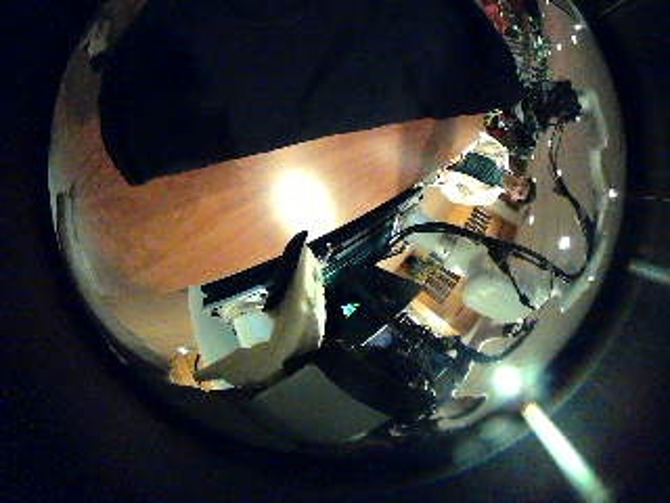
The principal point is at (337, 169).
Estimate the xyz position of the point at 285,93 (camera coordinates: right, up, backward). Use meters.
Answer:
(-0.028, 0.041, -0.078)

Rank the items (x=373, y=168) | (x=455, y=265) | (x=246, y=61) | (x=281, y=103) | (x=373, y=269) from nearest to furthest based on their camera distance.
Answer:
(x=246, y=61), (x=281, y=103), (x=373, y=168), (x=455, y=265), (x=373, y=269)

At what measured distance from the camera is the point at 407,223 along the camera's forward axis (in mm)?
398

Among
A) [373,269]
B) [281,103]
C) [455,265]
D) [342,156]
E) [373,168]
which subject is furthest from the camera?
[373,269]

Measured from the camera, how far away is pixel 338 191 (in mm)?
151

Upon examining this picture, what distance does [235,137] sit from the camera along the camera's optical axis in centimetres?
7.3

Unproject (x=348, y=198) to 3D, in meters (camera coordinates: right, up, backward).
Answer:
(0.012, -0.030, -0.164)

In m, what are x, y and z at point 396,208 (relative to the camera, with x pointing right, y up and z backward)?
(0.146, -0.095, -0.369)

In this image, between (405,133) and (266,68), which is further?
(405,133)

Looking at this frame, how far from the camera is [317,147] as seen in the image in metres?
0.119

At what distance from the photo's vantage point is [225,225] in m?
0.096

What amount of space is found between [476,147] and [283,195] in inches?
52.00

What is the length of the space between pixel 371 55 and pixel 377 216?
1.053 ft

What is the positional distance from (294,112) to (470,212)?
6151mm

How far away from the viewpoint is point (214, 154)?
69 mm

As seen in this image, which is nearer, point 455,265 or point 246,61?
point 246,61

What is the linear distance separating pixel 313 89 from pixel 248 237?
12.0 cm

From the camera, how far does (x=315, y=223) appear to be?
149 millimetres

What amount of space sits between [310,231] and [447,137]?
312 millimetres

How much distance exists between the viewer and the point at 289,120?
0.087m

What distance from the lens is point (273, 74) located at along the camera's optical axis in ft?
0.227

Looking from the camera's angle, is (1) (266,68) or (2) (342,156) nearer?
(1) (266,68)

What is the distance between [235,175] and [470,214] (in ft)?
20.219
